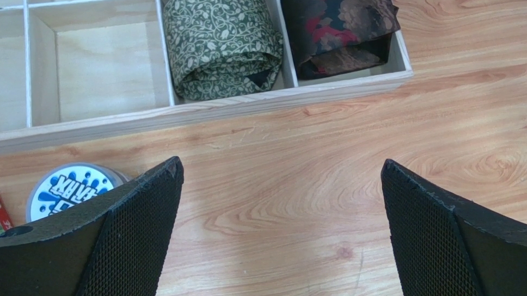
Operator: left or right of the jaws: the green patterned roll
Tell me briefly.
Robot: Left, no doubt.
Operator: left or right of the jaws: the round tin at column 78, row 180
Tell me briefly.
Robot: Left, no doubt.
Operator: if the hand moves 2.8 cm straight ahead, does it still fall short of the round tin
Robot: yes
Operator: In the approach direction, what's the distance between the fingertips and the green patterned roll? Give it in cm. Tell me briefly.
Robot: Still 14.3 cm.
